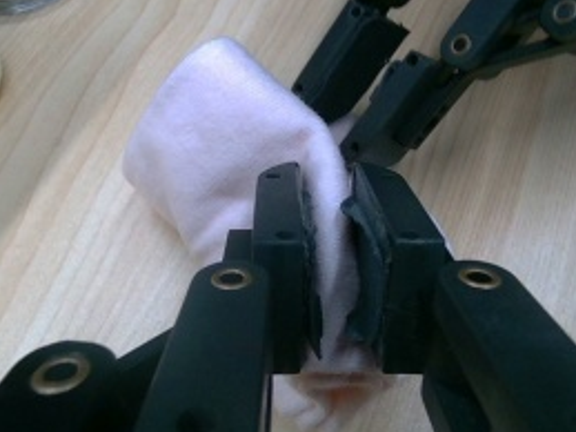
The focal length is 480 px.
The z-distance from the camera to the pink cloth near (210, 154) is 0.099 m.
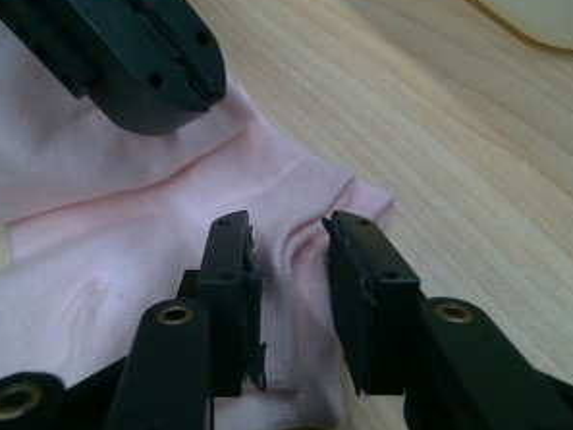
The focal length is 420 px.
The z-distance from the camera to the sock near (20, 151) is 0.107 m.
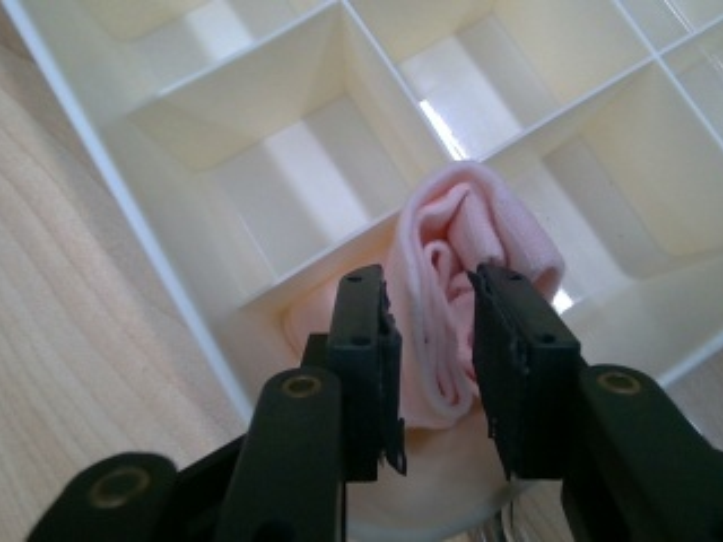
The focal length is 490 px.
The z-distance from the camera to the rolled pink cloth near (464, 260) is 0.101 m.
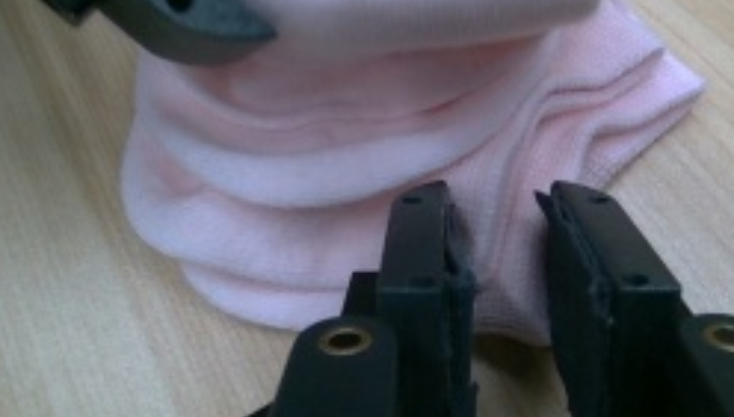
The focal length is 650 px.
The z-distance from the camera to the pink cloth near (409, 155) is 0.092 m.
